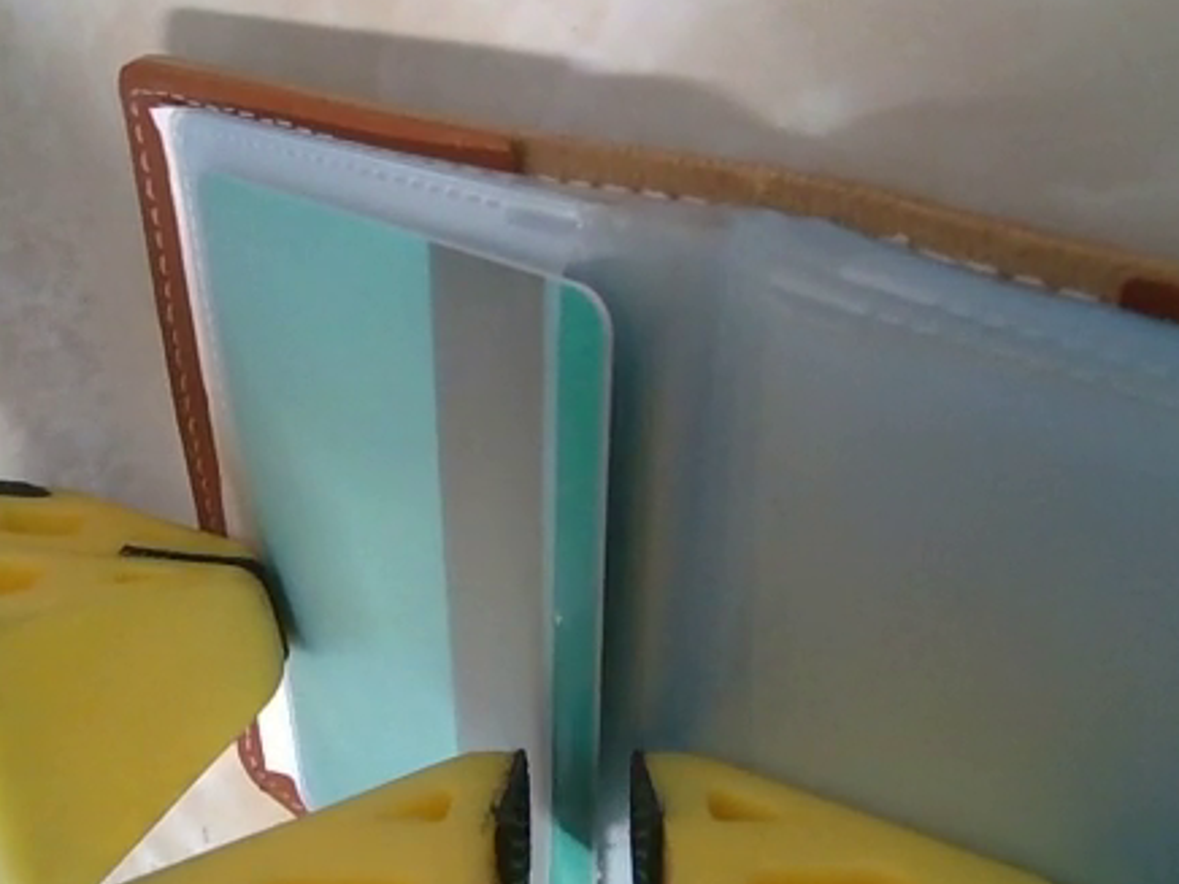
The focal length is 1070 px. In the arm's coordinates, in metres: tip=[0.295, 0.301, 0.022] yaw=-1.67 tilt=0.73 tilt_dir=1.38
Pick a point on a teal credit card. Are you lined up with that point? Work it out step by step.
Teal credit card: pixel (585, 552)
Spot straight below the gripper: (597, 791)
Error right in the image: about 0.000 m
Error up in the image: about 0.024 m
Image right, in the arm's axes = (cos(yaw), sin(yaw)) = (cos(-1.67), sin(-1.67)) = (-0.099, -0.995)
Image up, in the arm's axes = (-sin(yaw), cos(yaw)) = (0.995, -0.099)
Move = error right * image right + error up * image up = 0.000 * (-0.099, -0.995) + 0.024 * (0.995, -0.099) = (0.024, -0.002) m
Target = tip + move = (0.295, 0.301) + (0.024, -0.002) = (0.319, 0.299) m
Distance to move = sqrt(0.024^2 + (-0.002)^2) = 0.024 m
Lined up (within 0.02 m)? 0.024 >= 0.02, so no
